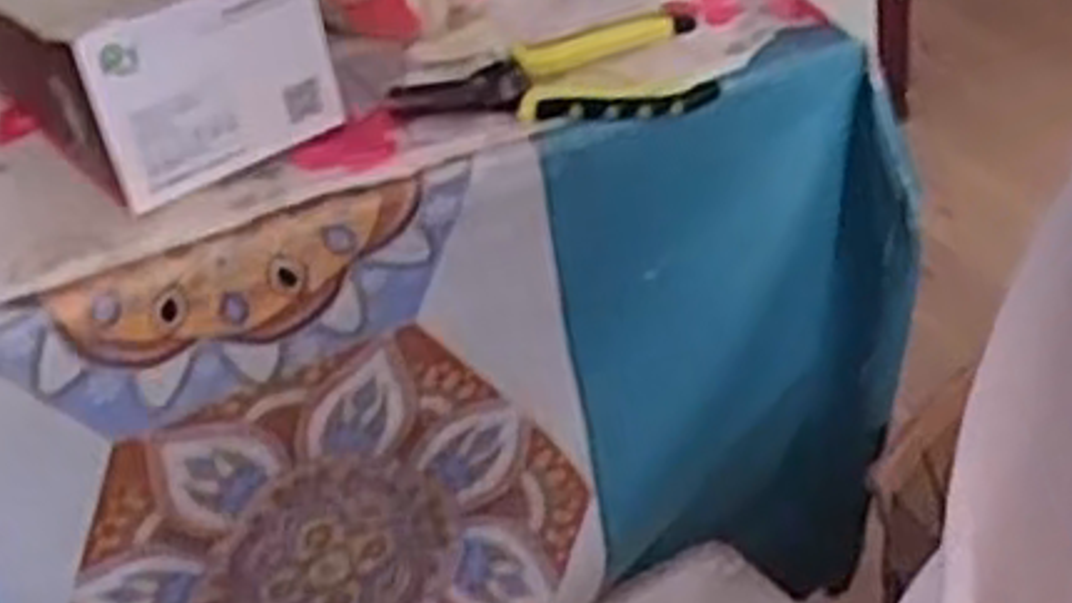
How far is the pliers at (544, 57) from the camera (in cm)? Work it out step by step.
Edges: (396, 114), (697, 20)
Real size across the view ≈ 16.8 cm
Apparent size = sqrt((697 - 396)^2 + (114 - 20)^2) = 315 px
Focal length ≈ 1580 px
Distance = focal length * real size / apparent size = 1580 * 16.8 / 315 = 84.3 cm
